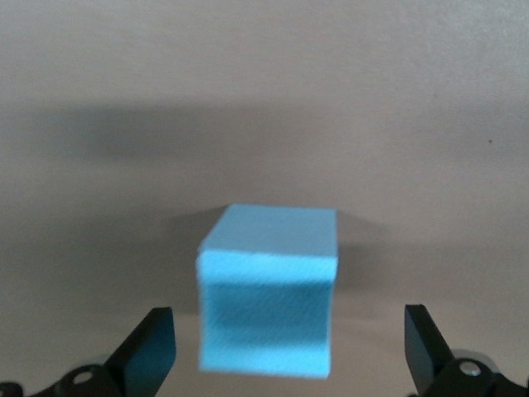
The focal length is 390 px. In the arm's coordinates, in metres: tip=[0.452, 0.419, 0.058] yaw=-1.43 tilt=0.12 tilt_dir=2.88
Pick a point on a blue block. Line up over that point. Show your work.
Blue block: pixel (268, 294)
Spot straight below the gripper: (290, 314)
Offset right in the picture ≈ -0.008 m
Offset up in the picture ≈ 0.013 m
Picture right, in the arm's axes = (cos(yaw), sin(yaw)) = (cos(-1.43), sin(-1.43)) = (0.140, -0.990)
Picture up, in the arm's axes = (-sin(yaw), cos(yaw)) = (0.990, 0.140)
Move = offset right × picture right + offset up × picture up = -0.008 × (0.140, -0.990) + 0.013 × (0.990, 0.140) = (0.012, 0.010) m
Goal = tip + move = (0.452, 0.419) + (0.012, 0.010) = (0.464, 0.429) m
Distance to move = √(0.012² + 0.010²) = 0.016 m
Lined up before moving (within 0.02 m)? 0.016 < 0.02, so yes
